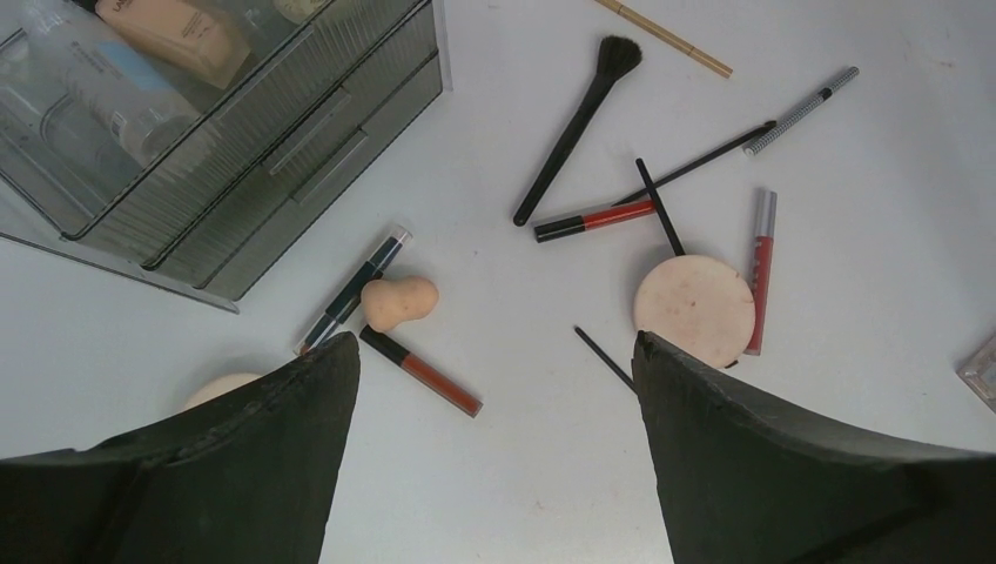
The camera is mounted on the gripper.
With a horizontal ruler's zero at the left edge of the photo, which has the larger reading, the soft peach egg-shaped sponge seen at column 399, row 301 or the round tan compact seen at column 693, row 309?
the round tan compact
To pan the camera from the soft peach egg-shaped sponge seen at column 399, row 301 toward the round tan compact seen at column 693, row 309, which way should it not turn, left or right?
left
